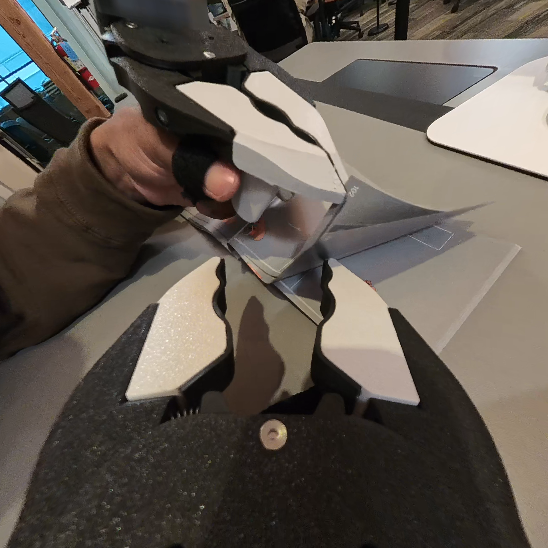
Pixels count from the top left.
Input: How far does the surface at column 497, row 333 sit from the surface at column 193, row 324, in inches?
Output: That's roughly 6.5 in.
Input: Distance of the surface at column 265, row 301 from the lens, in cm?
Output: 19.9 cm, roughly.
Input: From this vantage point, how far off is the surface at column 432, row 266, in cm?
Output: Around 16.3 cm.
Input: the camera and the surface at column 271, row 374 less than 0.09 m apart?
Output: No.
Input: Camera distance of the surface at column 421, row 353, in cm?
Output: Looks like 7.4 cm.
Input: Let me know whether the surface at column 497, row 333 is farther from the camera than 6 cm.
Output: Yes.
